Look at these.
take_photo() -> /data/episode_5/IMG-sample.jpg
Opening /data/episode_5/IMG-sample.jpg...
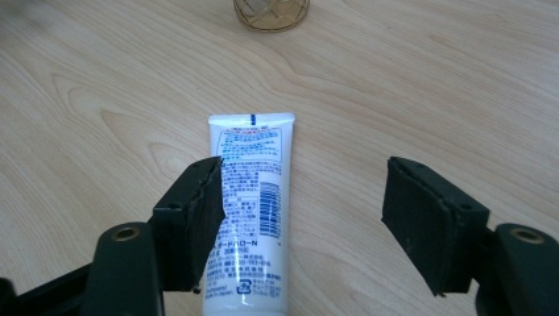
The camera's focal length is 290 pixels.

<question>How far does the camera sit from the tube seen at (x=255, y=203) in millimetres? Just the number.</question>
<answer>152</answer>
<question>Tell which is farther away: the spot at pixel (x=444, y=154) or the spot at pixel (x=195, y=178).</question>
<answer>spot at pixel (x=444, y=154)</answer>
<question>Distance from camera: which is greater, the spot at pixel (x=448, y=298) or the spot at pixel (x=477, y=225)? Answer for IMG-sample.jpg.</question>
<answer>spot at pixel (x=448, y=298)</answer>
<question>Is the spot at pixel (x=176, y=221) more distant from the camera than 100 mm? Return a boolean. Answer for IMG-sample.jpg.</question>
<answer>false</answer>
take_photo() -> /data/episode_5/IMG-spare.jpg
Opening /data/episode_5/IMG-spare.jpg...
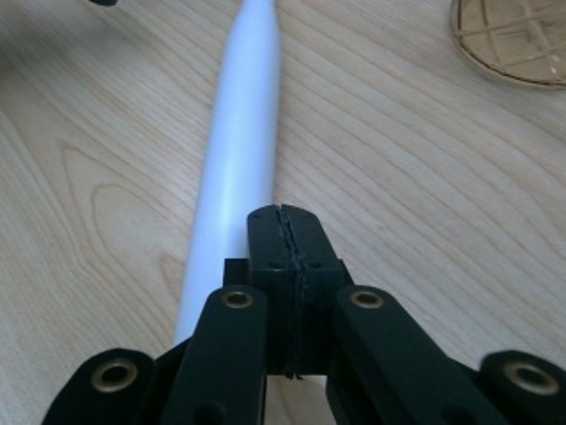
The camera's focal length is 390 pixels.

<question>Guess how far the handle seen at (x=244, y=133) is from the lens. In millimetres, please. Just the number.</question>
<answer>131</answer>
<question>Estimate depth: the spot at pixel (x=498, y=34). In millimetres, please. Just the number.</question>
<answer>162</answer>
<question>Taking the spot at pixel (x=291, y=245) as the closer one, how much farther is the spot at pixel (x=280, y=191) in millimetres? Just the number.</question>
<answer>57</answer>
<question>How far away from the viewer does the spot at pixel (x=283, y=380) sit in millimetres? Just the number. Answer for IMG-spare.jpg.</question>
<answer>108</answer>
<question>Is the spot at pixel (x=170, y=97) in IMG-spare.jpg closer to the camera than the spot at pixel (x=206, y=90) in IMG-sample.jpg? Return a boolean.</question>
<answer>true</answer>
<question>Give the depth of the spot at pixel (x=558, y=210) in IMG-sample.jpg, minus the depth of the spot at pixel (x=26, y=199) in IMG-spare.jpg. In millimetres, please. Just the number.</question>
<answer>29</answer>
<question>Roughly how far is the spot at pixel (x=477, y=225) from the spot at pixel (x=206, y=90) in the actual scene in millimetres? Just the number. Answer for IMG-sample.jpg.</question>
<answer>209</answer>
